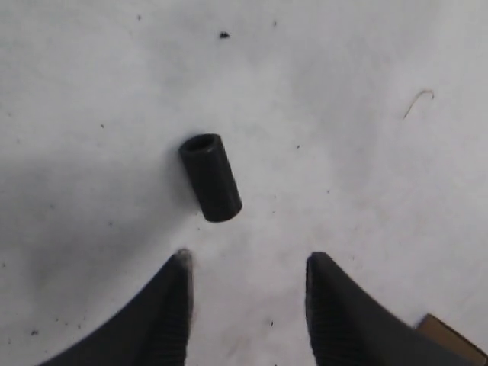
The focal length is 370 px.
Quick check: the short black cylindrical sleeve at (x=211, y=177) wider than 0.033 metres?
No
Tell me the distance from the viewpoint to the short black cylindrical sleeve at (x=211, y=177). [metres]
Looking through the camera, the short black cylindrical sleeve at (x=211, y=177) is about 0.146 metres away.
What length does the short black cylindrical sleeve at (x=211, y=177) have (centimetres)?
Measured along its longest side, the short black cylindrical sleeve at (x=211, y=177) is about 3.7 centimetres.
